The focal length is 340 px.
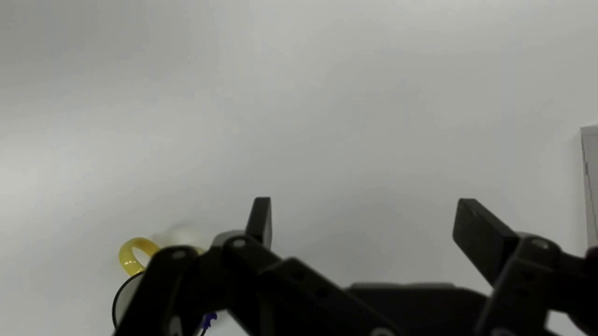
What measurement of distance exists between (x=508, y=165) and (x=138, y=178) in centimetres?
45.2

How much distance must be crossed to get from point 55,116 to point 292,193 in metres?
0.292

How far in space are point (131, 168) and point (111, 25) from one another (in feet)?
0.542

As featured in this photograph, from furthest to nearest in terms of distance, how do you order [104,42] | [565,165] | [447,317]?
[565,165] > [104,42] > [447,317]

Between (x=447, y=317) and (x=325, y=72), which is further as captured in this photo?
(x=325, y=72)

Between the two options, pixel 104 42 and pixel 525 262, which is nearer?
pixel 525 262

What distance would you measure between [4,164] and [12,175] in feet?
0.050

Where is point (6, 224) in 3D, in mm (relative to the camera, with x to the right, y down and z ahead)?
(-355, 66, 413)

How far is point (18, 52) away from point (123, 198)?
0.202m

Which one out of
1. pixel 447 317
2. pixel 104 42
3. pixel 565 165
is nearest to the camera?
pixel 447 317

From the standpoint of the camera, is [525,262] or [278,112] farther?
[278,112]

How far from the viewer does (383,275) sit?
1.427ft

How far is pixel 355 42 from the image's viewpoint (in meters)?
0.402

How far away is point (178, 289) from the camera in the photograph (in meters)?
0.093

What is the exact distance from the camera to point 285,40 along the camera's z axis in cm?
39.9

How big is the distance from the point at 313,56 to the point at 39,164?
34.8 centimetres

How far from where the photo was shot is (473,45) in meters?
0.408

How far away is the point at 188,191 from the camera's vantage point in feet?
1.360

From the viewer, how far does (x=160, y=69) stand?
398mm

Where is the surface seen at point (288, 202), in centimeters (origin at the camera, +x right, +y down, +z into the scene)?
(-1.6, 4.0, 42.0)

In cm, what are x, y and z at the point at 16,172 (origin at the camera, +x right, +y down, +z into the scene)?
(-33.8, 0.3, 40.6)

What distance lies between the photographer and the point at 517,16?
40.7cm

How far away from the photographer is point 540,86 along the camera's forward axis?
1.370 feet
